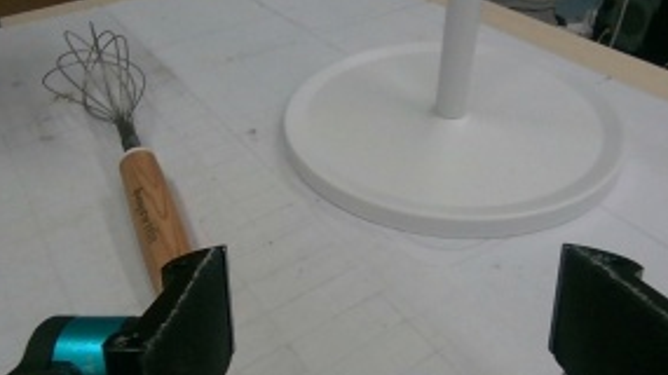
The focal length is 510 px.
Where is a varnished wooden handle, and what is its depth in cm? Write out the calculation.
Pixel: (162, 233)
Edges: (135, 224), (177, 210)
Span in the image = sqrt((177 - 135)^2 + (224 - 210)^2) = 44 px
Physical span ≈ 2.1 cm
Distance from the camera = focal length * physical span / span in the image = 510 * 2.1 / 44 = 24.3 cm
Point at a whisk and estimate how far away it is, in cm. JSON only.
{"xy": [97, 78], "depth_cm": 39.6}
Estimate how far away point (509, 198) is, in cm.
25.5
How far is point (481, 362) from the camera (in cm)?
20.1
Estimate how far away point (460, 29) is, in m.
0.276
